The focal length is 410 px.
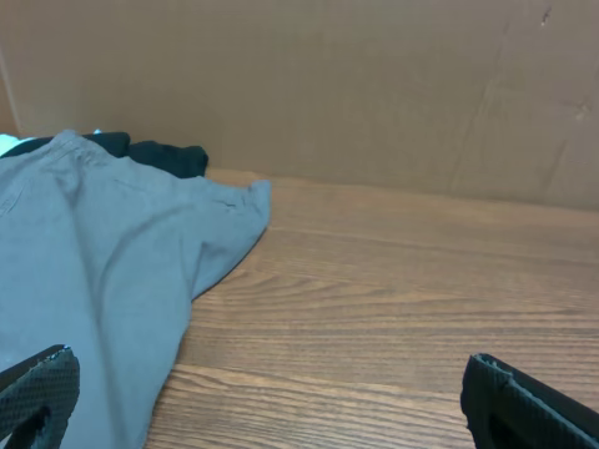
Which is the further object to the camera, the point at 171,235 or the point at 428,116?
the point at 428,116

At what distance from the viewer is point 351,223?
1.691 ft

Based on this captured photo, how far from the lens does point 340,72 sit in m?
0.544

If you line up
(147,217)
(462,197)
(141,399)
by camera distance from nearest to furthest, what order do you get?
(141,399), (147,217), (462,197)

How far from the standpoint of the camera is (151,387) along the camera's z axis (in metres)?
0.246

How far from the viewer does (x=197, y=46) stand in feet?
1.724

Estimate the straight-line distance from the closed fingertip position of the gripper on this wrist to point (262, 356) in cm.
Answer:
23.0

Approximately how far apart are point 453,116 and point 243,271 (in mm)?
376

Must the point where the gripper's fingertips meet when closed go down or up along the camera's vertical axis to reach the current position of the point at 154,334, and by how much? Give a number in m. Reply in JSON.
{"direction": "down", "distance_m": 0.043}

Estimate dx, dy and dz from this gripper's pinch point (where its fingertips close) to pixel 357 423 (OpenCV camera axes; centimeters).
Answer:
(4.6, 10.0, 18.0)

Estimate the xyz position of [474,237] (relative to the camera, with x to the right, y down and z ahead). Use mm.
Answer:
(219, 17, 522)

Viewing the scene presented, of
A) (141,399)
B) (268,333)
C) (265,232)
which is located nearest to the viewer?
(141,399)

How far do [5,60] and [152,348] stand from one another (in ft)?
1.700

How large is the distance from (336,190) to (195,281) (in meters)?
0.298

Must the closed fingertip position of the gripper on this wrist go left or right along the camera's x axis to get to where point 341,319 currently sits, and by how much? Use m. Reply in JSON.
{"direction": "right", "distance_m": 0.043}

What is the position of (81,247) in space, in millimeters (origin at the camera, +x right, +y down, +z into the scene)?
(-174, 18, 311)

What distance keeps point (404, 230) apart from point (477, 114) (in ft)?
0.671

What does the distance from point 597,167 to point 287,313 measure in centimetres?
54.3

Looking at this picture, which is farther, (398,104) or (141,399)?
(398,104)

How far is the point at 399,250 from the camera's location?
476mm

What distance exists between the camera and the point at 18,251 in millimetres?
296

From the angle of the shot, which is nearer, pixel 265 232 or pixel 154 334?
pixel 154 334

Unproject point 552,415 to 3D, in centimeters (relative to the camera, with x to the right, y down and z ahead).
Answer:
(4.2, 3.2, 6.9)

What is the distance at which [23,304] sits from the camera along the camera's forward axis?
10.07 inches

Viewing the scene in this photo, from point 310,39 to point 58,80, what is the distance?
0.358m

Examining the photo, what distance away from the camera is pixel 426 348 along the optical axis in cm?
34.4

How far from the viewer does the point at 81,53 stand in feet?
1.738
